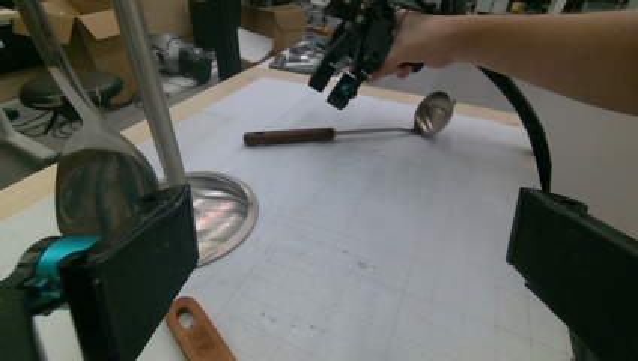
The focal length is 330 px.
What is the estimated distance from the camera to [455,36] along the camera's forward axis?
368 millimetres

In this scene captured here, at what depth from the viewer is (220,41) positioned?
1397 mm

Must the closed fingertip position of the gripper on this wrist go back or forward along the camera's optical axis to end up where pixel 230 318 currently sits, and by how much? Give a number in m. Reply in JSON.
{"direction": "forward", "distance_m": 0.134}

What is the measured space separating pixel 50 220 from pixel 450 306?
0.385 metres

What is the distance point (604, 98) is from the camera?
0.323 meters

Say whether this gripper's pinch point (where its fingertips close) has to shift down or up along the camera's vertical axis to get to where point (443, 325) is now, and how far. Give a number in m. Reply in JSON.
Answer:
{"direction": "down", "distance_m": 0.104}

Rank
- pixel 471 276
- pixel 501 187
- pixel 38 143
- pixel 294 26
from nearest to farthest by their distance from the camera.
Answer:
pixel 471 276 < pixel 501 187 < pixel 38 143 < pixel 294 26

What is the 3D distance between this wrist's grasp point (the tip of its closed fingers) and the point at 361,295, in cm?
17.9

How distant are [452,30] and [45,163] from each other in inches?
66.29

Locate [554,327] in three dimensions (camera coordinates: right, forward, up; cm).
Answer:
(18.2, 25.1, -11.4)

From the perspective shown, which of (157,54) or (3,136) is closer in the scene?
(3,136)

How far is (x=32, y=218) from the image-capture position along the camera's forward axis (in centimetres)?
32.4

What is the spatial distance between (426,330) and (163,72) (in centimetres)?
256.2

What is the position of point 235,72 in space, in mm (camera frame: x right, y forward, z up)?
(-370, 1440, 474)

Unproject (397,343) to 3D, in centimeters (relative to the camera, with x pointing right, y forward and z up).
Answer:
(5.7, 23.6, -11.9)

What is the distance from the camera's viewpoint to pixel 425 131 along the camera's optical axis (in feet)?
1.602

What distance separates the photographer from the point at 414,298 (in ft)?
0.877

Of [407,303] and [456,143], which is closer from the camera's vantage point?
[407,303]

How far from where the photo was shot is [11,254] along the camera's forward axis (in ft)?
0.944

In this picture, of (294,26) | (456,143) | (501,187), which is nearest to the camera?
(501,187)

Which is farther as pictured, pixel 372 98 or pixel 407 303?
pixel 372 98

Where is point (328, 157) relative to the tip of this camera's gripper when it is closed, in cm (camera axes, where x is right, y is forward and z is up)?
(0.3, 32.3, 3.8)

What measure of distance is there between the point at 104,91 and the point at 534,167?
4.213 feet

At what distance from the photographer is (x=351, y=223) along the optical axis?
336 millimetres

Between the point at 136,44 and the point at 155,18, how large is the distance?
2846 millimetres

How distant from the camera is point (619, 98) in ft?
1.035

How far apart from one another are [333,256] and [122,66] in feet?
6.962
